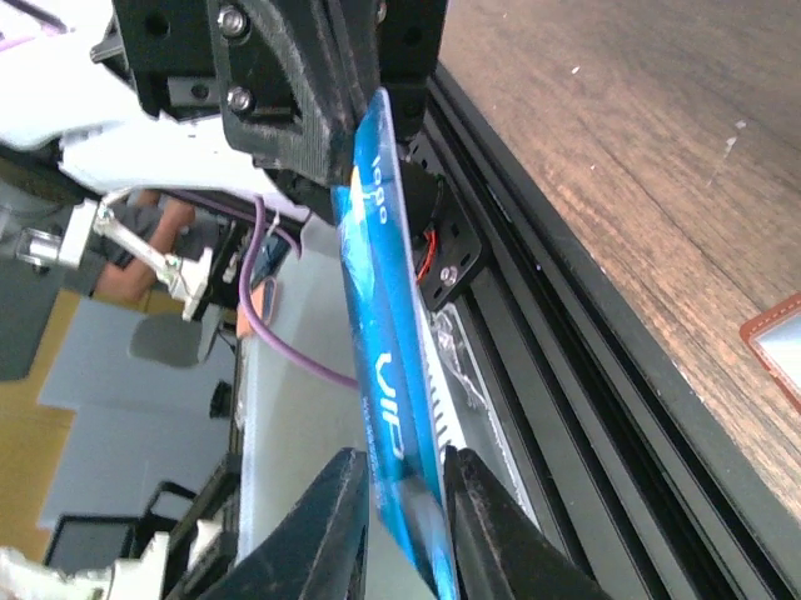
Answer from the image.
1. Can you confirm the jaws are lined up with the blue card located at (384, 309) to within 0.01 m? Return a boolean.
False
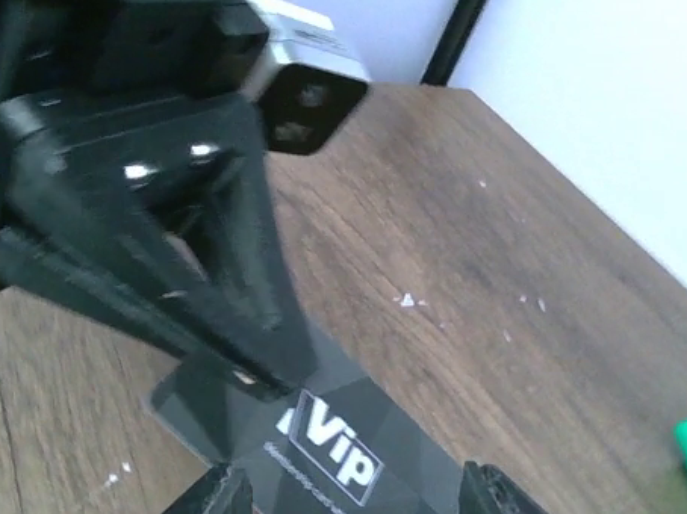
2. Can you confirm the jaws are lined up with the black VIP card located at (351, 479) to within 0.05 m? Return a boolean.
True
